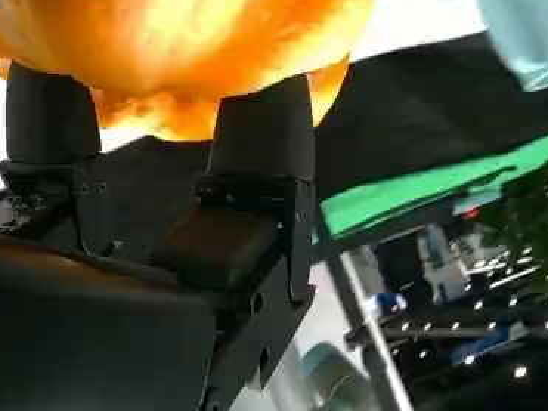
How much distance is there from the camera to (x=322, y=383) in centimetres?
141.1

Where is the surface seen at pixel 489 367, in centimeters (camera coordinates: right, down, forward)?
(194.6, 146.3, 556.9)

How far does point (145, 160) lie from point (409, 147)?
0.382 metres

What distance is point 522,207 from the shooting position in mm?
4099

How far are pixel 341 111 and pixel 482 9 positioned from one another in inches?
16.49

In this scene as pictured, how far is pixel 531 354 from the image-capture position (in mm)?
5424

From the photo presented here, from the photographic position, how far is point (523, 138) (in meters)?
0.911

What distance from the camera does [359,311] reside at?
0.807 metres

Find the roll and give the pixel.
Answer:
(195, 5)

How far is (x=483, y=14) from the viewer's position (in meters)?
0.422

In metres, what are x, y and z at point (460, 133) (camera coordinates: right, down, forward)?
(0.276, -0.109, 0.885)

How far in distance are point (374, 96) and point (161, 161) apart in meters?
0.325

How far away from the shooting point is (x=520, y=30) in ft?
1.330

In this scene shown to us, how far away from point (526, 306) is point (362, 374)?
448.2cm

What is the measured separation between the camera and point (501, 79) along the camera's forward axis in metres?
0.916
